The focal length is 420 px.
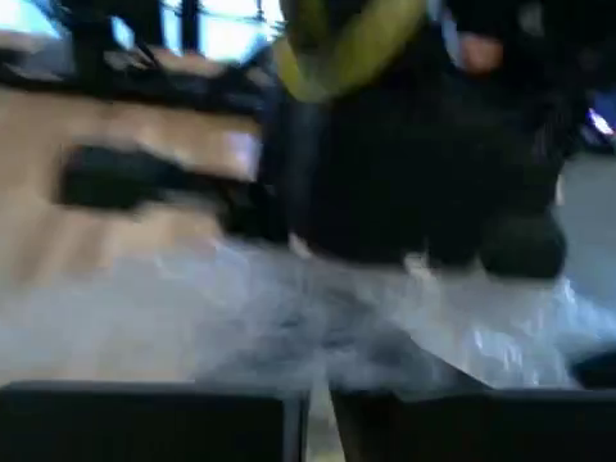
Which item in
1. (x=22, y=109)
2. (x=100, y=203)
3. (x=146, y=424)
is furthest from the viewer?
(x=22, y=109)

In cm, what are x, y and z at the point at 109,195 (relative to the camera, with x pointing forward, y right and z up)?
(12.4, -6.1, 1.1)

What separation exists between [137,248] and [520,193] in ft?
0.97

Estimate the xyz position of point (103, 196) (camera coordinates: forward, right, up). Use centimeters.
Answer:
(12.3, -6.3, 1.0)

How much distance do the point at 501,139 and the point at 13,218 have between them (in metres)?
0.37

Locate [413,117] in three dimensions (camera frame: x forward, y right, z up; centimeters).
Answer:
(9.2, 2.3, 2.5)

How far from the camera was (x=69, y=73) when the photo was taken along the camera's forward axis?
479mm

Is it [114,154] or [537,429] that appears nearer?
[537,429]

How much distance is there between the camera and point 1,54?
19.85 inches

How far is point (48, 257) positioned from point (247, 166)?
0.21 m

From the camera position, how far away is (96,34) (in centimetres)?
46.1

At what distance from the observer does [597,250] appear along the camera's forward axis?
1430 millimetres

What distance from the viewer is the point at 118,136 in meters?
0.43

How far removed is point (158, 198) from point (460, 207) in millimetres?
87

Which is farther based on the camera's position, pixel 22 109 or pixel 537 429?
pixel 22 109

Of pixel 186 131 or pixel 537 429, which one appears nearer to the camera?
pixel 537 429

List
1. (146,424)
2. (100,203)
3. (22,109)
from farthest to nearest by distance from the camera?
(22,109)
(100,203)
(146,424)

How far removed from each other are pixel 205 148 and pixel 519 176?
39.4 cm

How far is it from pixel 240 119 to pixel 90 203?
0.40m

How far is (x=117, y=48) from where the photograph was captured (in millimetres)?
490

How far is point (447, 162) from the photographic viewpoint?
0.306 feet

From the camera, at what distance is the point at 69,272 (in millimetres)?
297

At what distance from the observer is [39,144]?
0.40m
